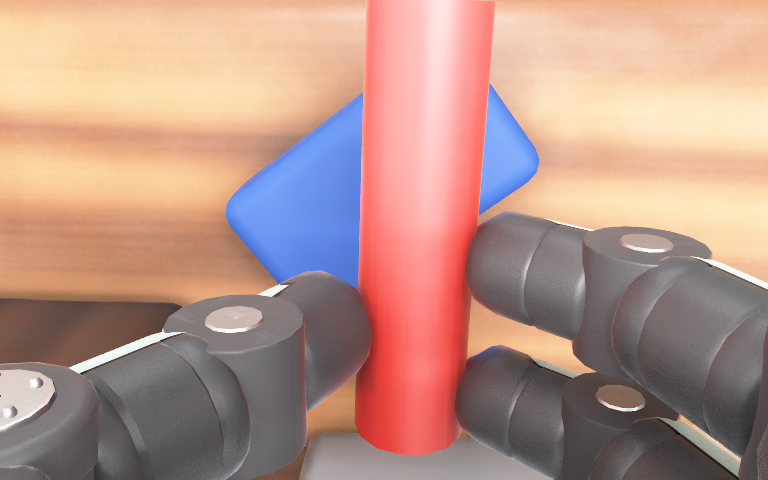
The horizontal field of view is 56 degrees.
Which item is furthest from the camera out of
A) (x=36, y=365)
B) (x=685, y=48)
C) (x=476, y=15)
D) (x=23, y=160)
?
(x=23, y=160)

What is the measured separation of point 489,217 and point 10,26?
0.189 metres

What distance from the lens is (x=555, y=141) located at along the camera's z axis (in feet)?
0.863

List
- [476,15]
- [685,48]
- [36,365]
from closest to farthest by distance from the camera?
[36,365] < [476,15] < [685,48]

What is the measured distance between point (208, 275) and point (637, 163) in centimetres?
17.0

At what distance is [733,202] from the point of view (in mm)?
267

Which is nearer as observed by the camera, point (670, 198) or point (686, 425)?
point (686, 425)

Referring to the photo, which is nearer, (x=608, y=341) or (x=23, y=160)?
(x=608, y=341)

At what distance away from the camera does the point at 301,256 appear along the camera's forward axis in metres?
0.246

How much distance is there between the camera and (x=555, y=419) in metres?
0.135

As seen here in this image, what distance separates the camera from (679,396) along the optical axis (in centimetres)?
10.3

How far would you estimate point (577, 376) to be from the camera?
14.1cm

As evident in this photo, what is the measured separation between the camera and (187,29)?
0.258 m

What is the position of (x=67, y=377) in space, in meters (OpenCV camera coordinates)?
(-0.044, 0.019, 0.101)

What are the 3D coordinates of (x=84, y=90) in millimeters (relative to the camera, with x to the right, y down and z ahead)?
(-111, -55, 267)

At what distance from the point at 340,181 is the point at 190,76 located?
7.4cm

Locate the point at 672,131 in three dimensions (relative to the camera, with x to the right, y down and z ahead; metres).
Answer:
(0.104, -0.039, 0.260)

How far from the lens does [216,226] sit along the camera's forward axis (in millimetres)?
281

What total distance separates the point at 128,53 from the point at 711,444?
0.228 m

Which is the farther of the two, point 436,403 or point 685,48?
point 685,48

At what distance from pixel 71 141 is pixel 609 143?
0.201 meters

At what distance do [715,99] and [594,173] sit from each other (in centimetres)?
4.8

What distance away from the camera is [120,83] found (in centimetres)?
26.5
